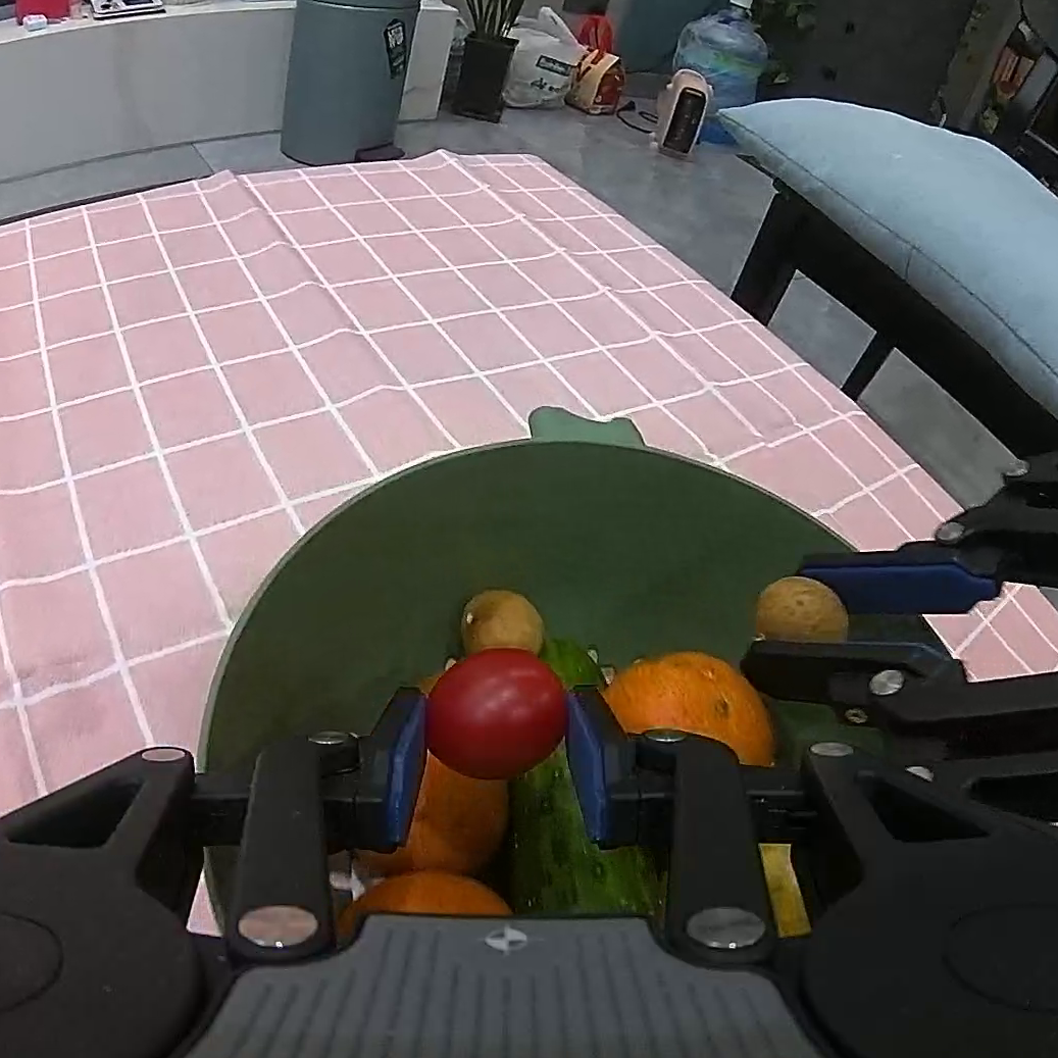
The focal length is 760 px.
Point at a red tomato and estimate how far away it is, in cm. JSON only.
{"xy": [498, 711], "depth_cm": 15.5}
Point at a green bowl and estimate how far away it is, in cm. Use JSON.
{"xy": [398, 557], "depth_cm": 19.9}
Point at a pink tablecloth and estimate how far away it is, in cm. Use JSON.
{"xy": [92, 405], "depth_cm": 29.4}
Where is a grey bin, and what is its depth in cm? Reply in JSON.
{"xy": [349, 62], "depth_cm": 124.5}
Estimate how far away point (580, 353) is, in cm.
39.1
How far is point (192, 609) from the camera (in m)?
0.242
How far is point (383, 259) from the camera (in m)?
0.418
